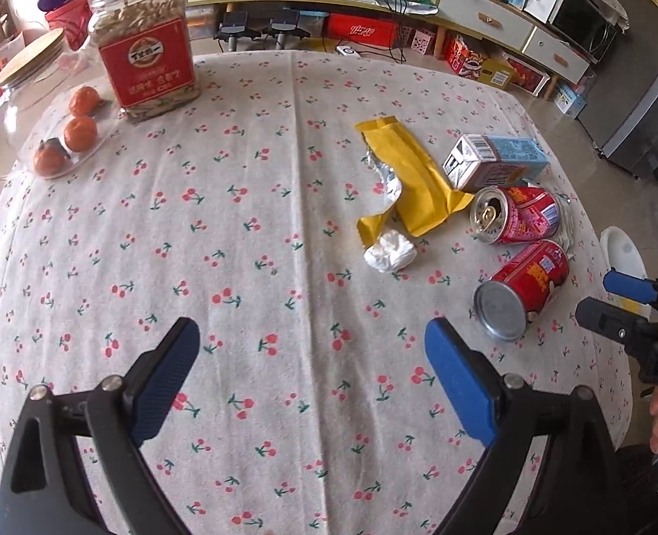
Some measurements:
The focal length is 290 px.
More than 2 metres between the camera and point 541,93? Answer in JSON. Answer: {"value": false}
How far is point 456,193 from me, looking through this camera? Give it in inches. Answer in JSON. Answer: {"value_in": 9.1}
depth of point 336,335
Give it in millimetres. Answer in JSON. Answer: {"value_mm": 184}
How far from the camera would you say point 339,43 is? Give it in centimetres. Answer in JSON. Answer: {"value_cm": 87.7}
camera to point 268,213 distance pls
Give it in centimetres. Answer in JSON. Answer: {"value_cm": 20.7}
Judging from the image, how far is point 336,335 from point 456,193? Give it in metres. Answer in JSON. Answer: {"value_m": 0.156}
